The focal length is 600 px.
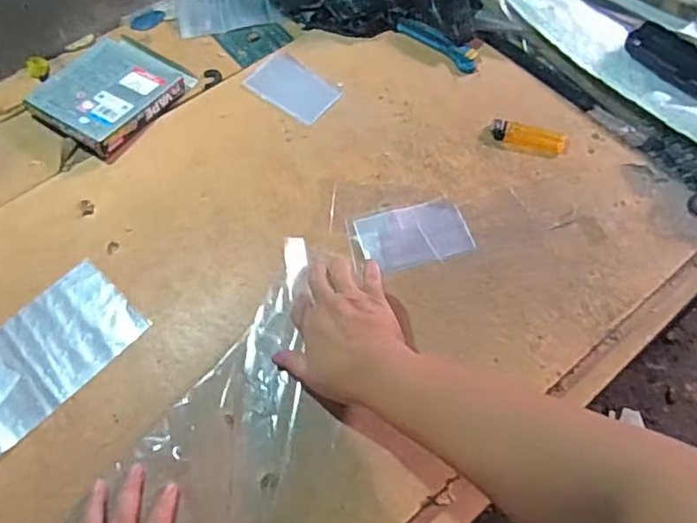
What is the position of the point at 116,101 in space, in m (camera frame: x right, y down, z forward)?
(-0.281, -0.194, 0.693)

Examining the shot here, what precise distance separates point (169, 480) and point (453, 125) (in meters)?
0.472

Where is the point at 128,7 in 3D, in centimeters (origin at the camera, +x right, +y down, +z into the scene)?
(-30.6, -35.3, 78.3)

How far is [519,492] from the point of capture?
15.55 inches

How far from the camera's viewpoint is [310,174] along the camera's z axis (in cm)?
66.5

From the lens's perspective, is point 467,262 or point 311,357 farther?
point 467,262

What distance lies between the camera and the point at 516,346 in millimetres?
570

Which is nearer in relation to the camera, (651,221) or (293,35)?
(651,221)

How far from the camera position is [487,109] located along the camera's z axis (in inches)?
27.71

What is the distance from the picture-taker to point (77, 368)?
0.569 meters

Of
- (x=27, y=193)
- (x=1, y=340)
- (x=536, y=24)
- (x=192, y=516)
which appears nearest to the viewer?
(x=192, y=516)

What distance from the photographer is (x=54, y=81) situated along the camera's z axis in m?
0.697

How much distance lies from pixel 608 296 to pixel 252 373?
13.54 inches

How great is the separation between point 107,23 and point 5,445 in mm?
546

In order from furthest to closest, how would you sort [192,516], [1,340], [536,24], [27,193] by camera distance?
[536,24], [27,193], [1,340], [192,516]

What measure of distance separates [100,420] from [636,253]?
0.534 m

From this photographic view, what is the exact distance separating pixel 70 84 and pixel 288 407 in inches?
18.52

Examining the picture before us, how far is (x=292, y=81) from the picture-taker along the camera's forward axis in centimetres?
72.6

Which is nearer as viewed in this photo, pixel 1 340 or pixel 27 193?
pixel 1 340

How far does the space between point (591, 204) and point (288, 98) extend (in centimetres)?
36.2

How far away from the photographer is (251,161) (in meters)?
0.675

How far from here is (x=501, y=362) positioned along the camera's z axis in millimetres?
565

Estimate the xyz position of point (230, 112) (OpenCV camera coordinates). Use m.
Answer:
(-0.145, -0.182, 0.708)
